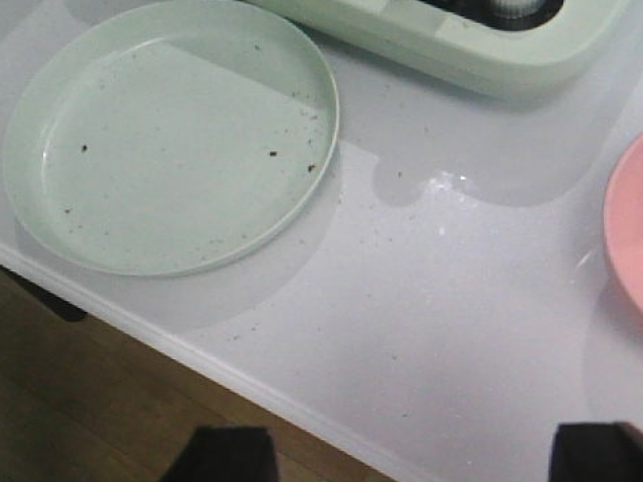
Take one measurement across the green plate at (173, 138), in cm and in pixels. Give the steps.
True span ≈ 18.2 cm
Opposite edges: (6, 136), (335, 136)
Span in pixels = 335 - 6 = 329 px
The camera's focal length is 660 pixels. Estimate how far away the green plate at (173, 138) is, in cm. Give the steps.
Distance from the camera = focal length * true span / span in pixels = 660 * 18.2 / 329 = 36.5 cm
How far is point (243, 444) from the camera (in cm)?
10.3
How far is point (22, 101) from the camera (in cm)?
37.9
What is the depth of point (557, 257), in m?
0.343
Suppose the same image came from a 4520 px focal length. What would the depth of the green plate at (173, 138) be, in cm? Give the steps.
Distance from the camera = focal length * true span / span in pixels = 4520 * 18.2 / 329 = 250.0 cm
